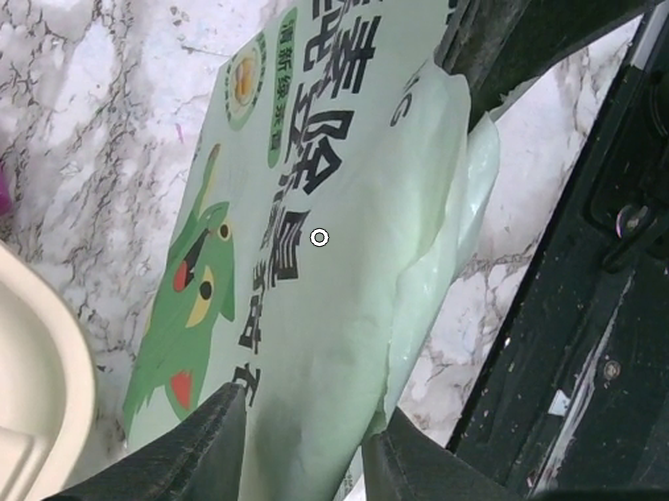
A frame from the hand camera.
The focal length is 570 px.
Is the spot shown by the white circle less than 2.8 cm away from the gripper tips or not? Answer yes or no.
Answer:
no
